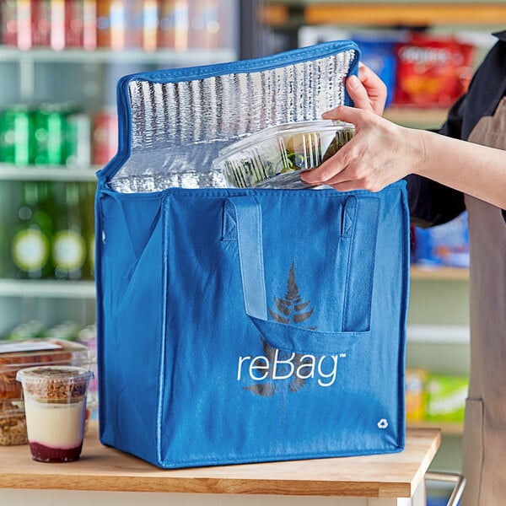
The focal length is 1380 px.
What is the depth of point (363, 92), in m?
1.718
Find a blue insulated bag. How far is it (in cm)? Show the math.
Position in the image: (244, 277)
Edges: (211, 68), (271, 460)
Size in pixels = √((271 − 211)² + (460 − 68)²) = 397 px
Physical size ≈ 45.5 cm
Distance from the camera = focal length × physical size / size in pixels = 1380 × 45.5 / 397 = 158.2 cm
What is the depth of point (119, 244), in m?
1.644
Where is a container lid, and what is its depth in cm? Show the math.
Position in the image: (281, 133)
Edges: (218, 153), (353, 125)
Size in pixels = √((353 − 218)² + (153 − 125)²) = 138 px
Physical size ≈ 15.6 cm
Distance from the camera = focal length × physical size / size in pixels = 1380 × 15.6 / 138 = 156.0 cm
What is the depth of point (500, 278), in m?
1.848
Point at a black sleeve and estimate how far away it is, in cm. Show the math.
Position in the image: (436, 193)
Edges: (424, 227), (461, 97)
Size in pixels = √((461 − 424)² + (227 − 97)²) = 135 px
Physical size ≈ 19.3 cm
Distance from the camera = focal length × physical size / size in pixels = 1380 × 19.3 / 135 = 197.3 cm
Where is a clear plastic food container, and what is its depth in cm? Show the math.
Position in the image: (282, 153)
Edges: (223, 172), (353, 130)
Size in pixels = √((353 − 223)² + (172 − 130)²) = 137 px
Physical size ≈ 15.6 cm
Distance from the camera = focal length × physical size / size in pixels = 1380 × 15.6 / 137 = 157.1 cm
